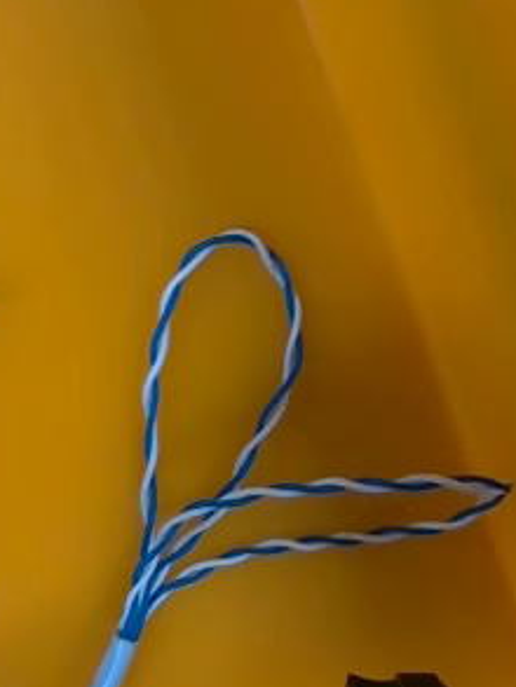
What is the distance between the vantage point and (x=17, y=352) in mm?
146

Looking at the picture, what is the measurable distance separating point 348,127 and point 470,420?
0.178 ft

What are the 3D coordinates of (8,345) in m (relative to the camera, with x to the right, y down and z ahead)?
(-0.040, 0.000, 0.146)

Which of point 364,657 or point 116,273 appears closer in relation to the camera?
point 116,273

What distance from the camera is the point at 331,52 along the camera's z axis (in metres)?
0.145

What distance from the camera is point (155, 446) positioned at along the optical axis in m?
0.154

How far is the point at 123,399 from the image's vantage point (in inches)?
6.00

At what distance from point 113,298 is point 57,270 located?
1.0 centimetres

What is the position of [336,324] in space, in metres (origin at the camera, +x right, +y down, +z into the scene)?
(0.013, -0.003, 0.157)

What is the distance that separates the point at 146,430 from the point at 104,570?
2.6cm

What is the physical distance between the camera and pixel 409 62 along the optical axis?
13.2cm

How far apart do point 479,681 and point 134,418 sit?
8.2 cm

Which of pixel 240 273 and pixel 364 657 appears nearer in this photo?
pixel 240 273

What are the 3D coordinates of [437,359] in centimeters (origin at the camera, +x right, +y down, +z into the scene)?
(3.0, 0.2, 16.3)

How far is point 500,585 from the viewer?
0.177 metres

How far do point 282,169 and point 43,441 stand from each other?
0.194 ft

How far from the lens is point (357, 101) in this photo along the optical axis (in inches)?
5.78

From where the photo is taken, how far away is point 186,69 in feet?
0.463

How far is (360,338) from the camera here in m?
0.159
